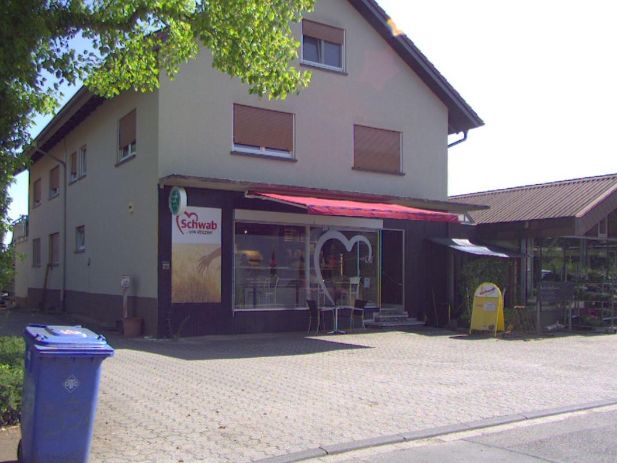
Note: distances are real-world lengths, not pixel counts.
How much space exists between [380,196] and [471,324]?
13.6 ft

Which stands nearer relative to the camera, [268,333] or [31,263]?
[268,333]

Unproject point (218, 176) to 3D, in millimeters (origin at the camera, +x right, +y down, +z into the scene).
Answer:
(-2129, -1241, 13395)

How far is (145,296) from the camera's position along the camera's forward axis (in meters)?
13.6

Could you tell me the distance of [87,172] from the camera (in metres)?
17.8

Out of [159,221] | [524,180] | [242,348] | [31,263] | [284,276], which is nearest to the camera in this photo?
[242,348]

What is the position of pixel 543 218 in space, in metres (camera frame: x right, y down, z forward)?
(6.74, -0.33, 18.24)

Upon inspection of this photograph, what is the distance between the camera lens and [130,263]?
569 inches

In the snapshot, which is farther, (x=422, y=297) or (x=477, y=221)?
(x=477, y=221)

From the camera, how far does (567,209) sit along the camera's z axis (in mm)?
18270

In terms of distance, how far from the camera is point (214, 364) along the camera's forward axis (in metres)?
9.44

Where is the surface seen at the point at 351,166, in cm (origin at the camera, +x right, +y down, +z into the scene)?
(116, -178, 1712)

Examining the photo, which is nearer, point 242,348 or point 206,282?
point 242,348

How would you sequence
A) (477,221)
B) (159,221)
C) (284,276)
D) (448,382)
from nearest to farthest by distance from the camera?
(448,382)
(159,221)
(284,276)
(477,221)

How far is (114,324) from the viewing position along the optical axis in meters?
14.2

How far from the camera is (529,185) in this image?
22.0 meters

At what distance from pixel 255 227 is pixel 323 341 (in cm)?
898

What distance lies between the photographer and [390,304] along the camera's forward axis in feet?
59.7

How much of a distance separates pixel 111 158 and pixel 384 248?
8.78 m

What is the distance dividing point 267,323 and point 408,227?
5.80 meters

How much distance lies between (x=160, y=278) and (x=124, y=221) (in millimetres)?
2559

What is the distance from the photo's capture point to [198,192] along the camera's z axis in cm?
1401

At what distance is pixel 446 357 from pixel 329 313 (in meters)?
4.22
